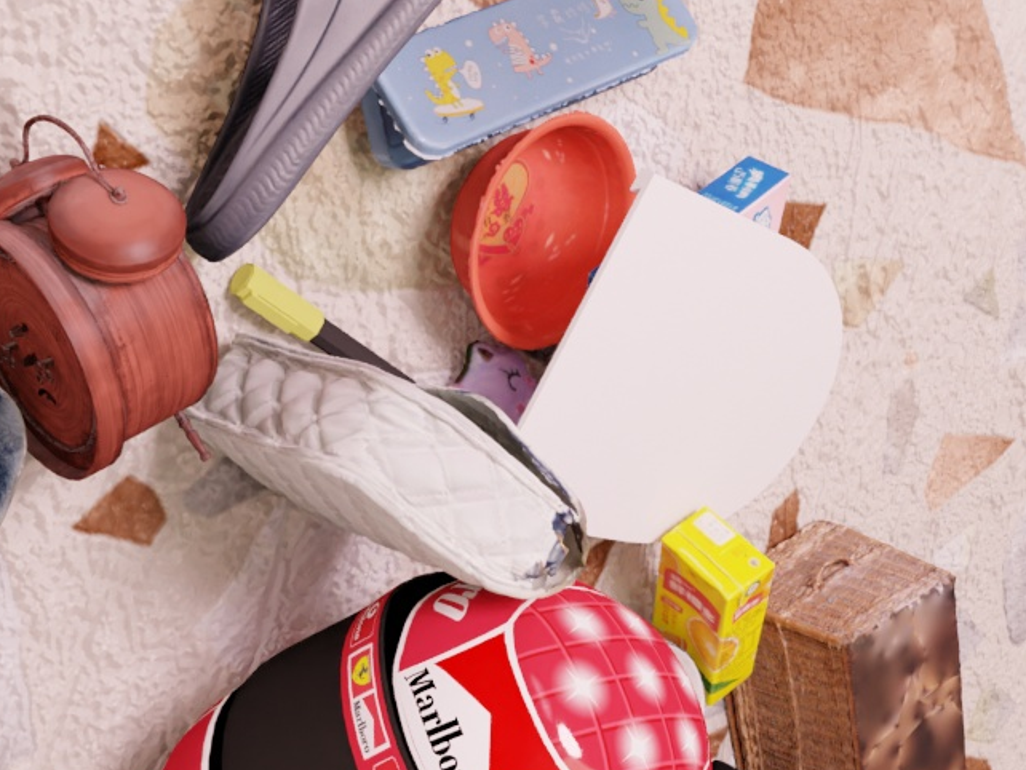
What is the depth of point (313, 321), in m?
0.759
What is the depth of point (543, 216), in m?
0.775
